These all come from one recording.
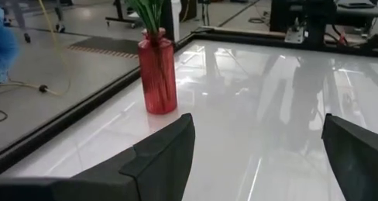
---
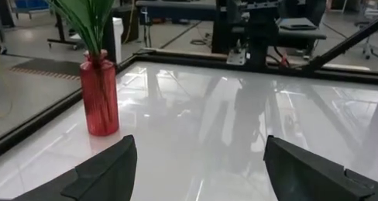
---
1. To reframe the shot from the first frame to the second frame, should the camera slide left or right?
Right
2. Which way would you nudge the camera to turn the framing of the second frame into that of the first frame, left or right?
Left
